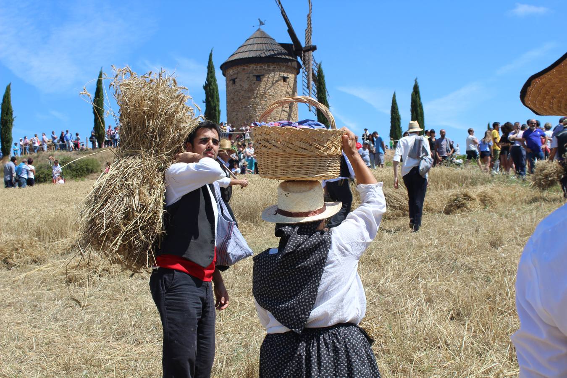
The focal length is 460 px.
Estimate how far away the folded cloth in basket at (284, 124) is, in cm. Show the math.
Endpoints: (251, 123), (325, 125)
Physical size: about 37.9 cm
Size in the image = sqrt((325 - 251)^2 + (125 - 123)^2) = 74 px
Depth = focal length * physical size / size in the image = 460 * 37.9 / 74 = 235.6 cm
